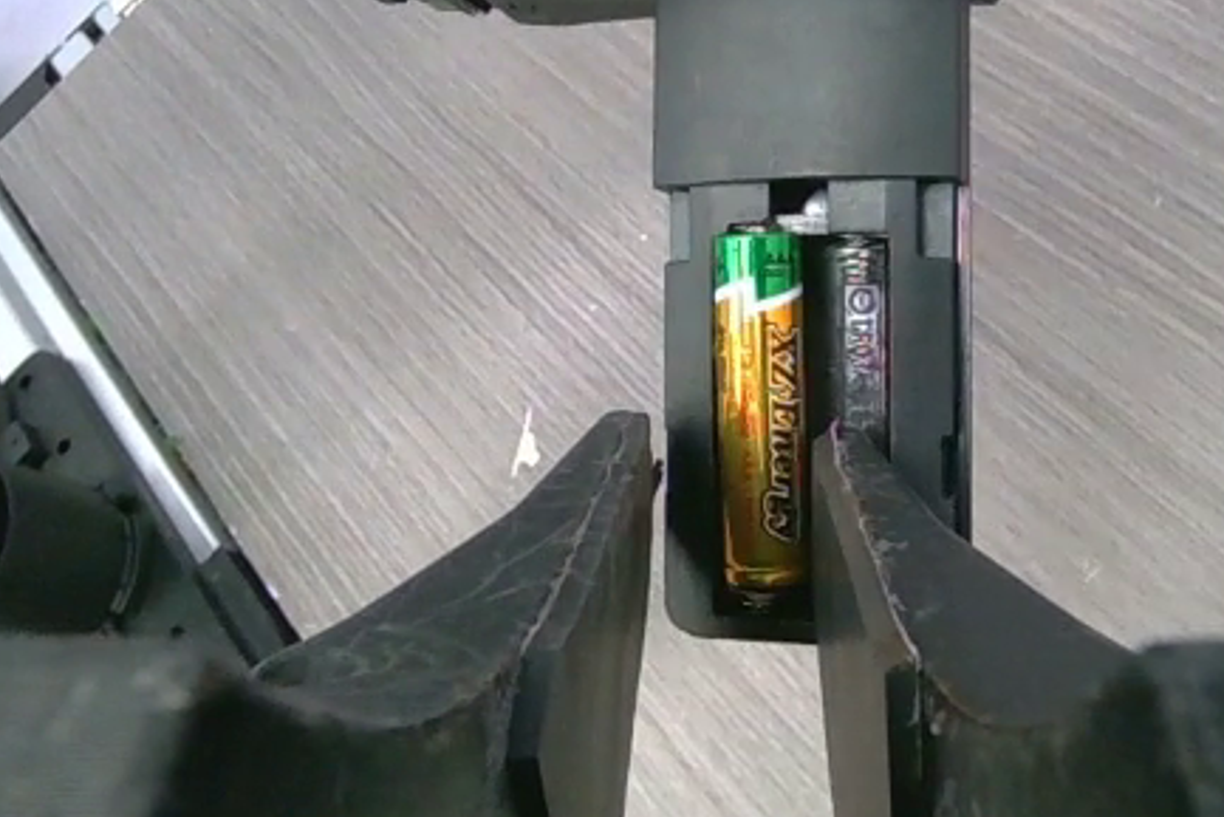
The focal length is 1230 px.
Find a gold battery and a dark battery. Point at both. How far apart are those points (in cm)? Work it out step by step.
Gold battery: at (758, 439), depth ≈ 14.2 cm
Dark battery: at (863, 343), depth ≈ 14.1 cm
Gap in the image plane ≈ 1.6 cm
Depth gap = 14.2 - 14.1 = 0.1 cm
Total distance = sqrt(gap in the image plane^2 + depth gap^2) = sqrt(1.6^2 + 0.1^2) = 1.6 cm
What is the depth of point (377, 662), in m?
0.07
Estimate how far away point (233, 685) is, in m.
0.04
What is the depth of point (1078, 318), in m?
0.37
